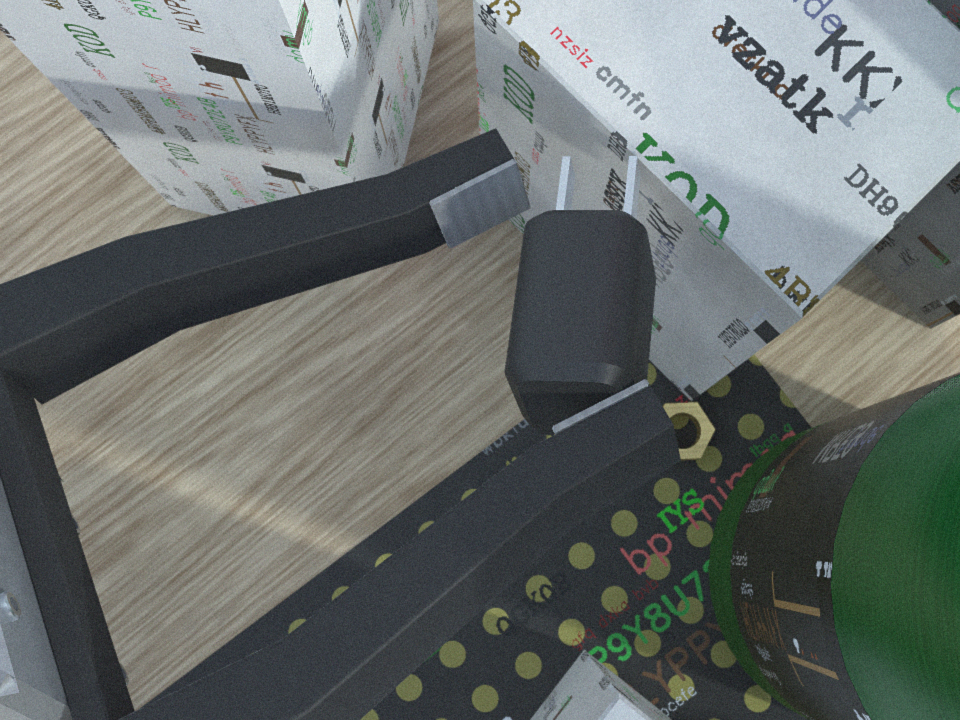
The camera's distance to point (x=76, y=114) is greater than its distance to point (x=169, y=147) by 0.083m.
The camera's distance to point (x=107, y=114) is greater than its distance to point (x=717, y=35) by 0.061m.
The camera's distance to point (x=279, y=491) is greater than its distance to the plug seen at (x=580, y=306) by 0.176m.
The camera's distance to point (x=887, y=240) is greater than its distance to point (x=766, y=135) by 0.127m.
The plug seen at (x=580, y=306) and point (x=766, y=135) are 0.055m apart.
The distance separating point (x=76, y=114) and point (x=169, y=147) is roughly 0.098m.
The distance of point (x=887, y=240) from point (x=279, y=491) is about 0.187m.
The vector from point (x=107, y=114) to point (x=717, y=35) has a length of 0.145m.
